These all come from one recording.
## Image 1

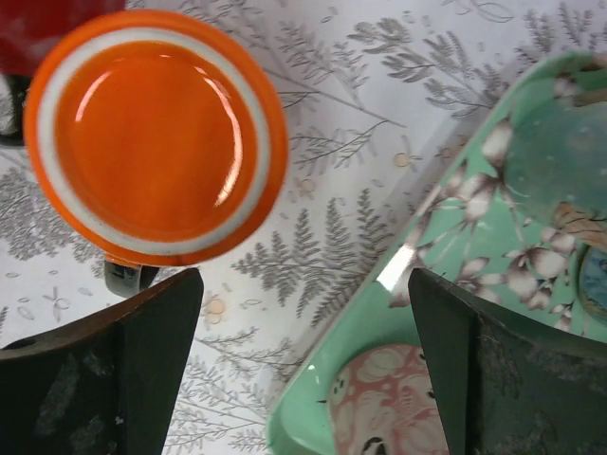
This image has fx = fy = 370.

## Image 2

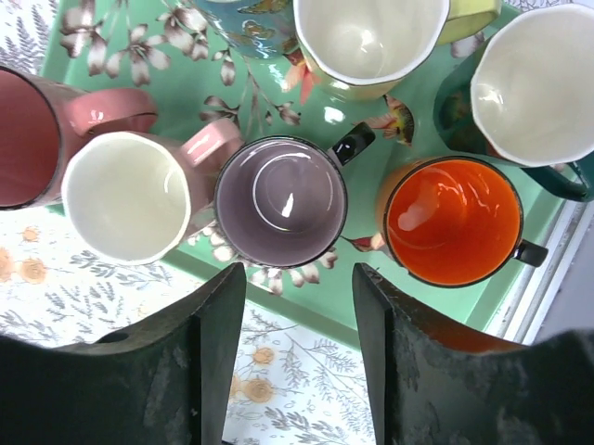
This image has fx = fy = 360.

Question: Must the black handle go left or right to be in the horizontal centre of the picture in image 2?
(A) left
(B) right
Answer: (A)

